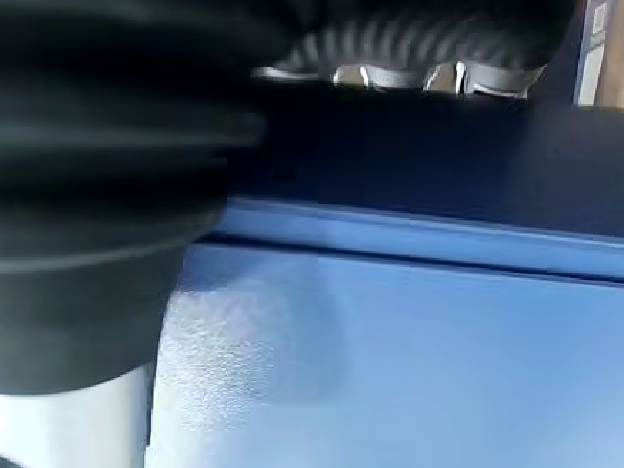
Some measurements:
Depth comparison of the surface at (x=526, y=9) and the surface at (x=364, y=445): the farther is the surface at (x=364, y=445).
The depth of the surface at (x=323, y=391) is 0.13 metres.
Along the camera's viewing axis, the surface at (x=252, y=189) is 0.08 metres out.
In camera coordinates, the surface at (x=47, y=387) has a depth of 0.08 metres.
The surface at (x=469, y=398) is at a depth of 0.12 metres.
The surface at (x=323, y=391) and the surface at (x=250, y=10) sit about 0.10 metres from each other.
